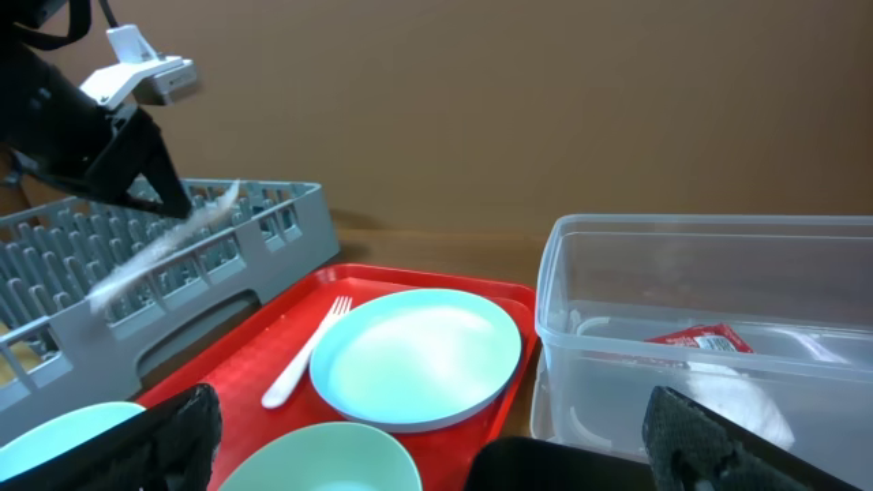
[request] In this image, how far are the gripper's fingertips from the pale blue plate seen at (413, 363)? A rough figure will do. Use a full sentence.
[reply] The pale blue plate seen at (413, 363) is located 305 millimeters from the end effector's fingertips.
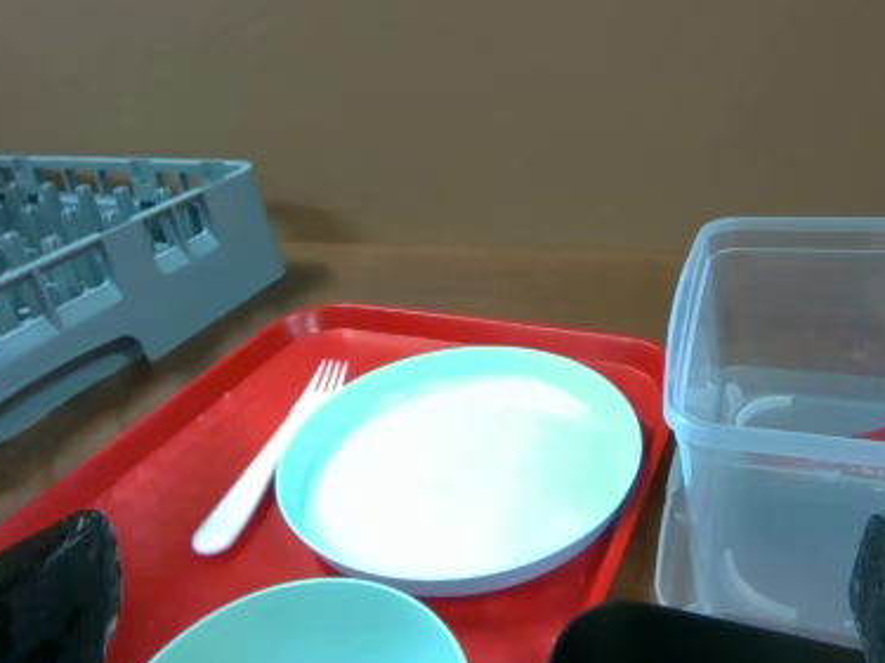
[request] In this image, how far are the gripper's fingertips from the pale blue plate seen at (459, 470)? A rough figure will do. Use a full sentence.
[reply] The pale blue plate seen at (459, 470) is located 309 millimeters from the end effector's fingertips.
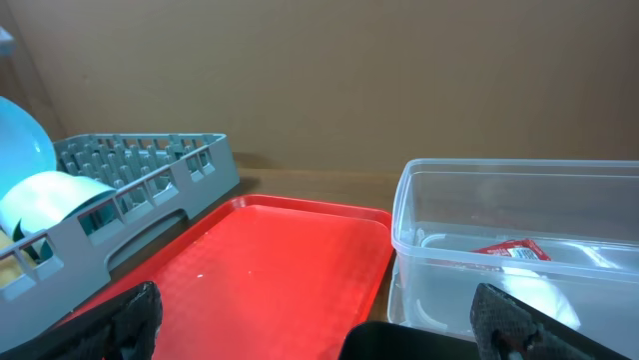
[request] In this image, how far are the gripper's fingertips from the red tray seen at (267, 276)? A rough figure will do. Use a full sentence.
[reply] The red tray seen at (267, 276) is located 309 millimeters from the end effector's fingertips.
